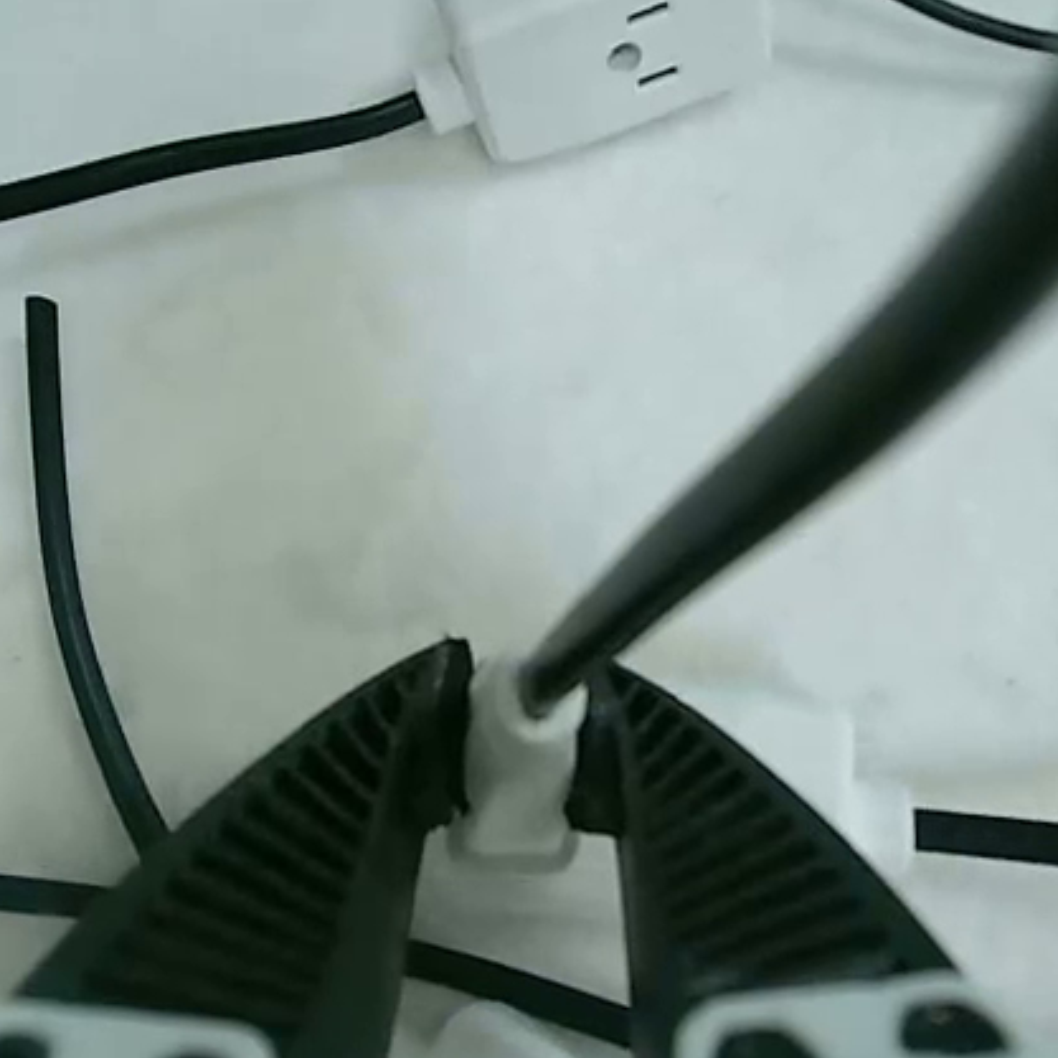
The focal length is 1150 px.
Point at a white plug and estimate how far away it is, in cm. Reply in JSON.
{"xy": [516, 787], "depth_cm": 12.3}
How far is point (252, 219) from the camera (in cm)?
18.4
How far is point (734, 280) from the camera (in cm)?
17.3
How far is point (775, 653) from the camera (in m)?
0.16
